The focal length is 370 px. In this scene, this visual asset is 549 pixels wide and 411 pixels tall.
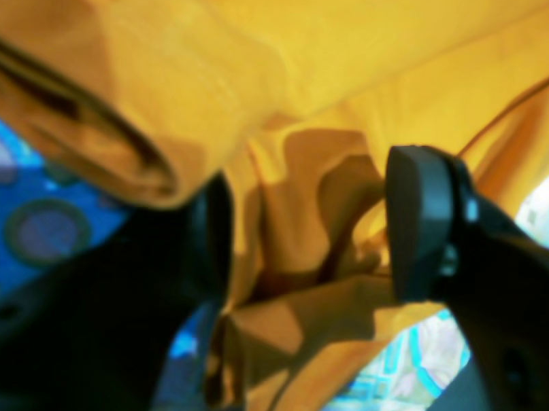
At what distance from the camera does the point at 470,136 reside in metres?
0.14

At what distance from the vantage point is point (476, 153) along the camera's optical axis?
137 millimetres

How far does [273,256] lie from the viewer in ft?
0.36

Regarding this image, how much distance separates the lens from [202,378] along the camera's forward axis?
0.11 metres

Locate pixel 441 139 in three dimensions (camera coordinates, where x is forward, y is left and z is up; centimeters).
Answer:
(13.3, -6.4, 2.5)

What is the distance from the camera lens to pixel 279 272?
0.362 ft

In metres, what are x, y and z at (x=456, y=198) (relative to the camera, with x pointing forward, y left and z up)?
(0.078, -0.041, 0.002)

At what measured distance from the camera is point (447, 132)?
0.13 metres

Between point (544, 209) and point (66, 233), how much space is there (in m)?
0.21

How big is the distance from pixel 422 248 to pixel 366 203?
3.9 cm

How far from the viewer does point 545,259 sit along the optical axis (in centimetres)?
6.0

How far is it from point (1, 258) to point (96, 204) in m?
0.02

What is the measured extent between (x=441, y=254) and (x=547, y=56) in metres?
0.14

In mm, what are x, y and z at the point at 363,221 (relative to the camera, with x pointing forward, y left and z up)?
(118, -29, -5)

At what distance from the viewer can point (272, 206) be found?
108 mm

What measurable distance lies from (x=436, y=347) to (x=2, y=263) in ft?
0.50

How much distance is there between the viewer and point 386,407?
148 millimetres
